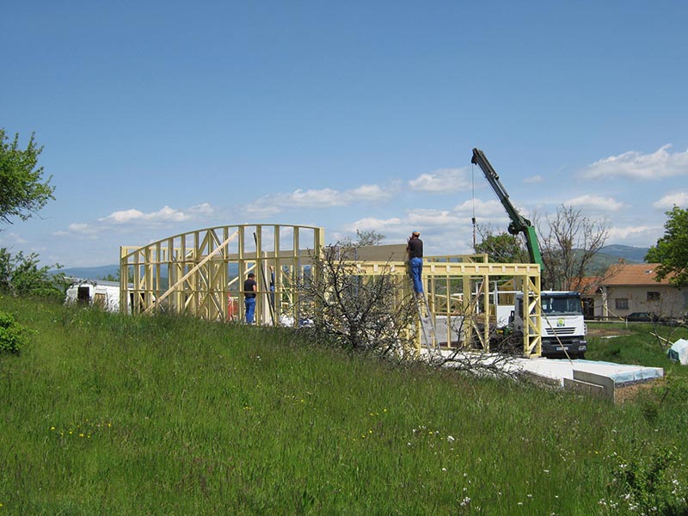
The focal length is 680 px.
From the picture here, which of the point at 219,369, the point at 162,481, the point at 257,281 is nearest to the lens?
the point at 162,481

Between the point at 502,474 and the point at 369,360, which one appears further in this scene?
the point at 369,360

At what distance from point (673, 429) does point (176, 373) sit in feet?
24.7

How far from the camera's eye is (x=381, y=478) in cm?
673

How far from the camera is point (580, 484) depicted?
23.3 feet

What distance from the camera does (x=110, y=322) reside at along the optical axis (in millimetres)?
13273

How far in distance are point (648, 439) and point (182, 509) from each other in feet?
21.6

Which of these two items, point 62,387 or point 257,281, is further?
point 257,281

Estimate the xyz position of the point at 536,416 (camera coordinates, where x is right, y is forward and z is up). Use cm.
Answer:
(281, 998, -232)

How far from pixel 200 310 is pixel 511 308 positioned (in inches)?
491

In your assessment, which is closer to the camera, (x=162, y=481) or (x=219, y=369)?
(x=162, y=481)

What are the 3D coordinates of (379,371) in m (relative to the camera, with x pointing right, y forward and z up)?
(0.63, 12.04, -2.00)

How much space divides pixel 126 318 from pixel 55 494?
7983 millimetres

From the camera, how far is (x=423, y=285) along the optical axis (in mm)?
21938

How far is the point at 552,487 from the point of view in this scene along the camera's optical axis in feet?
22.8

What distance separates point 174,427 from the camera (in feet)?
25.1

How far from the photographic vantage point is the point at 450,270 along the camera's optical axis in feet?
70.3

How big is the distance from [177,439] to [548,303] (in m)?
19.9

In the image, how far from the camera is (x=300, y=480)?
650cm

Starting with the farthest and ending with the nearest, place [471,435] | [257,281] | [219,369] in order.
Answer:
[257,281] > [219,369] > [471,435]

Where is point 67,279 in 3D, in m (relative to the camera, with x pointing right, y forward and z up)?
(-12.85, 31.69, -0.98)

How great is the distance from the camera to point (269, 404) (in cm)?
901

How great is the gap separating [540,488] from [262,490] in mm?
2797
